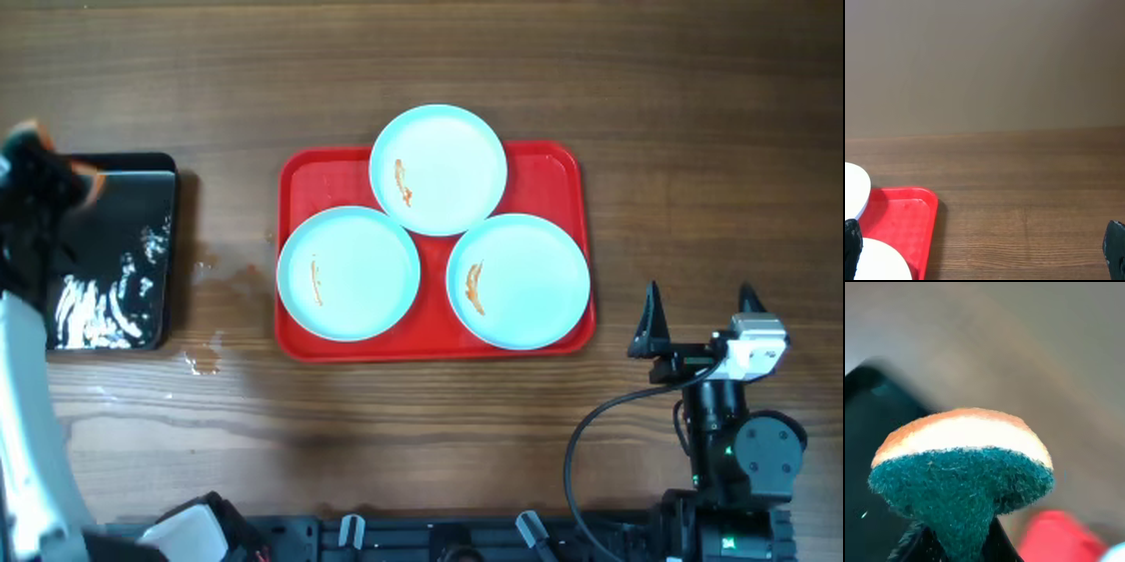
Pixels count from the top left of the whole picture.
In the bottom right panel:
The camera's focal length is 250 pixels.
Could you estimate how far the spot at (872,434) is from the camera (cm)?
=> Approximately 31 centimetres.
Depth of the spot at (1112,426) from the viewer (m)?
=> Approximately 0.54 metres.
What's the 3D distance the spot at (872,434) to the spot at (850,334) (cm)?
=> Approximately 15 centimetres.
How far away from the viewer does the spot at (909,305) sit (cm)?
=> Approximately 40 centimetres.
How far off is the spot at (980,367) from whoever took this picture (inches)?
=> Approximately 17 inches.
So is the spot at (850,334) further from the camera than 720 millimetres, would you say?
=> No.
